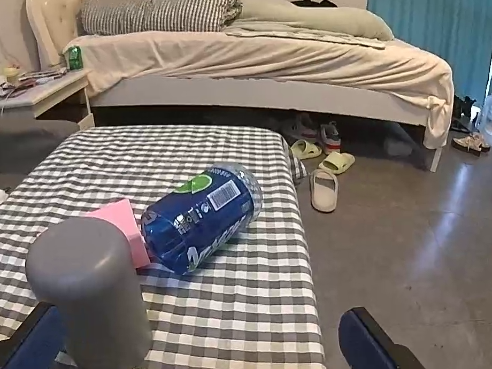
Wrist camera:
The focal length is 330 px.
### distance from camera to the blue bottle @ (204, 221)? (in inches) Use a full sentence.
From where the picture was taken, the blue bottle @ (204, 221) is about 11.1 in away.

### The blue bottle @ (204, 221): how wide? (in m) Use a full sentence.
The physical width of the blue bottle @ (204, 221) comes out to 0.066 m.

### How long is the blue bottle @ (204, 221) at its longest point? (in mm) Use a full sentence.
The estimated length of the blue bottle @ (204, 221) is 124 mm.

